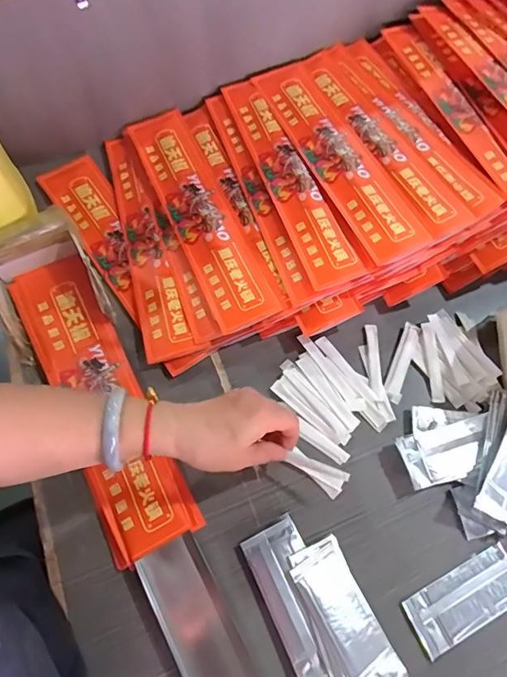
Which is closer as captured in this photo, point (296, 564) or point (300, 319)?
point (296, 564)

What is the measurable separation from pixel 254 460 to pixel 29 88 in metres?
0.606

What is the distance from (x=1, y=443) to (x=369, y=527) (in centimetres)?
32.4

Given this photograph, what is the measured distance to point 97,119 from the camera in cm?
76.4

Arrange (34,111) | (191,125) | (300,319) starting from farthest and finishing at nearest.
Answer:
(34,111) > (191,125) > (300,319)

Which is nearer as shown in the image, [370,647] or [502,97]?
[370,647]

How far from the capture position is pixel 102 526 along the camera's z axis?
0.441m

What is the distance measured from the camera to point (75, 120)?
75.7 centimetres

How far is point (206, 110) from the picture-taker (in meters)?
0.620

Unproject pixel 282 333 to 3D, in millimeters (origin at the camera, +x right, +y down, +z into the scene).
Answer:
(35, -5, 521)

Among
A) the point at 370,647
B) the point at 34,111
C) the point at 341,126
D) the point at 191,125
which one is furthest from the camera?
the point at 34,111

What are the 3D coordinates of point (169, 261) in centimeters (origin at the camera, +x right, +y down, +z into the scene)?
(-9.8, -9.1, 54.5)

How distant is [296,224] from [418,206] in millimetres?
136

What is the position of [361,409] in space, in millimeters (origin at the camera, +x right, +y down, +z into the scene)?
(115, 75, 477)

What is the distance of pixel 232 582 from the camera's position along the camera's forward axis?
1.390 feet

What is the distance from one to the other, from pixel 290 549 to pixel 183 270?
317 mm

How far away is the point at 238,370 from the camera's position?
1.648 ft

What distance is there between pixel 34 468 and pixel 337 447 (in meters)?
0.272

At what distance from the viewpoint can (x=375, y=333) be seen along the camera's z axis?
1.694 ft

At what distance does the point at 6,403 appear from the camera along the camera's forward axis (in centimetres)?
35.0

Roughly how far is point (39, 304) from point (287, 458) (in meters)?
0.324

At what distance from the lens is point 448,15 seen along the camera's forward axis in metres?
0.582

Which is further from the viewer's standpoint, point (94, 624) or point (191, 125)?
point (191, 125)
